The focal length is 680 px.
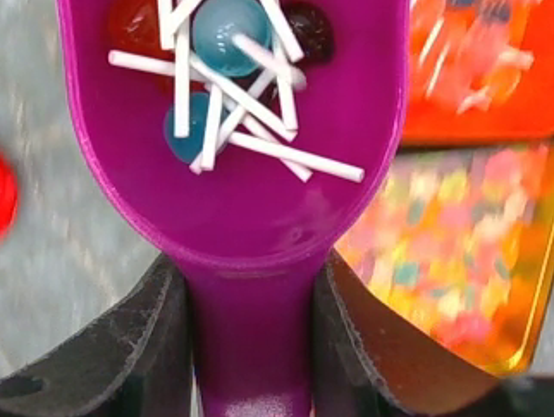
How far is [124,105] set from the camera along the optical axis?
0.393 feet

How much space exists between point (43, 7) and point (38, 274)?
146 mm

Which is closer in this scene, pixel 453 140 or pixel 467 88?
pixel 453 140

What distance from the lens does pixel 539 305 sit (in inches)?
16.71

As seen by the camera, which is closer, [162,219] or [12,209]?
[162,219]

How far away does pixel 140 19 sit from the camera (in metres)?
0.12

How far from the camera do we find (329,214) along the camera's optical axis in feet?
0.40

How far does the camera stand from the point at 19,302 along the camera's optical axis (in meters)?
0.37

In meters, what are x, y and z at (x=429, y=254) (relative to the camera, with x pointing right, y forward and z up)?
(0.094, 0.421, -0.028)

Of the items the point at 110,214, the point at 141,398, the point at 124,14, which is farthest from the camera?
the point at 110,214

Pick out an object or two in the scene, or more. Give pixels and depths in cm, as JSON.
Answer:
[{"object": "purple scoop", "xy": [291, 209], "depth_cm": 12.3}]

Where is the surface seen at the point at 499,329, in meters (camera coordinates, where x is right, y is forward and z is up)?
(0.150, 0.461, -0.081)

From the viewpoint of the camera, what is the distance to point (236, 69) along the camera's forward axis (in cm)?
12.1

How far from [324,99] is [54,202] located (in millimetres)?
256

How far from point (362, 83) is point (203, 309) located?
5.0 centimetres

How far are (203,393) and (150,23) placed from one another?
69mm

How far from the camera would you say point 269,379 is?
0.412 feet

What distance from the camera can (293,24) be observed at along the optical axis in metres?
0.12
